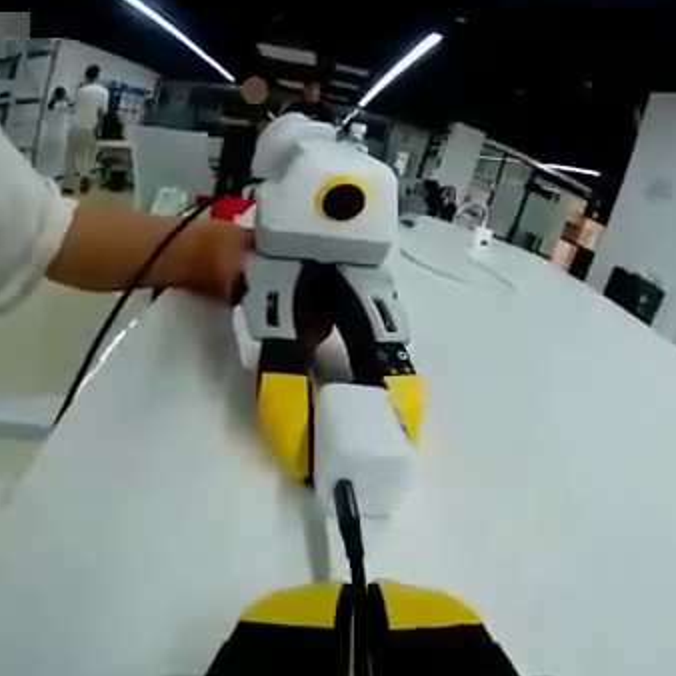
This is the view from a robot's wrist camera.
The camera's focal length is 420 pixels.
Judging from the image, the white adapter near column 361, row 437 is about 0.054 m long.
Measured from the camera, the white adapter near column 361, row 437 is 0.160 m away.
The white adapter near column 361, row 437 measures 0.037 m across.
